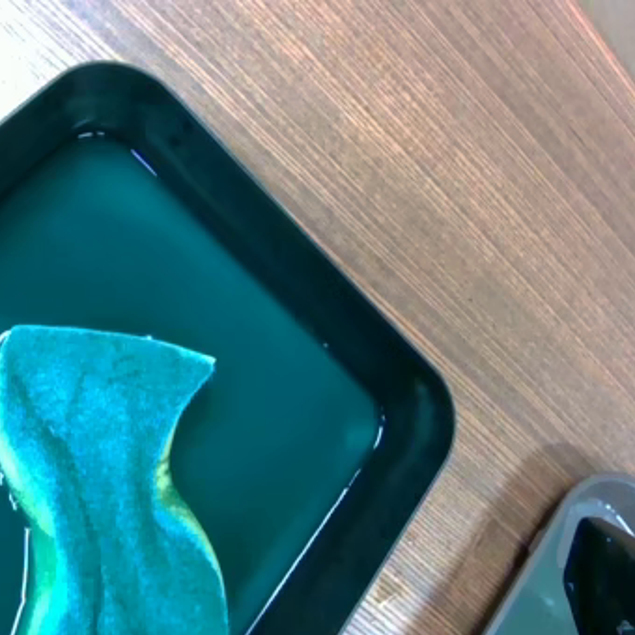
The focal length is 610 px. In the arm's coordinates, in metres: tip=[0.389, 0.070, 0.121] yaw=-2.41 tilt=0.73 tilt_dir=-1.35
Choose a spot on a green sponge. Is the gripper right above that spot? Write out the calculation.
Green sponge: at (92, 391)
Where the gripper would land: (130, 495)
Error right in the image: about -0.013 m
Error up in the image: about 0.032 m
Image right, in the arm's axes = (cos(yaw), sin(yaw)) = (cos(-2.41), sin(-2.41)) = (-0.744, -0.668)
Image up, in the arm's axes = (-sin(yaw), cos(yaw)) = (0.668, -0.744)
Move = error right * image right + error up * image up = -0.013 * (-0.744, -0.668) + 0.032 * (0.668, -0.744) = (0.031, -0.015) m
Target = tip + move = (0.389, 0.070) + (0.031, -0.015) = (0.420, 0.055) m
Distance to move = sqrt(0.031^2 + (-0.015)^2) = 0.034 m
Lined up (within 0.02 m)? 0.034 >= 0.02, so no
